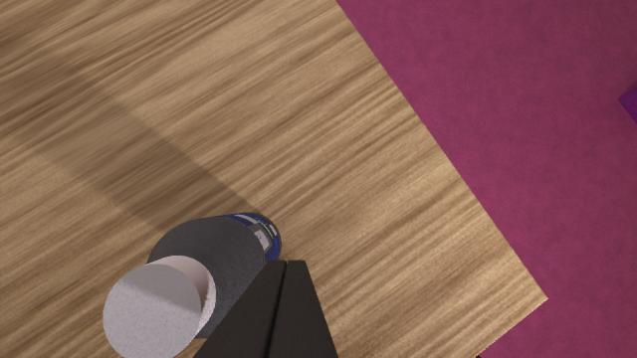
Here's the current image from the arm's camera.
### Move the jaws to point at pixel (446, 304): how far each way?
11.9 cm to the right, 10.2 cm down.

### Tell me how far the end effector's fingertips are from the bottle.
3.3 cm.

### Is pixel (426, 198) on the left or right of the gripper as seen in the photo?
Right.

### Left or right: which way must the jaws travel to line up with pixel (450, 201)?
Right.

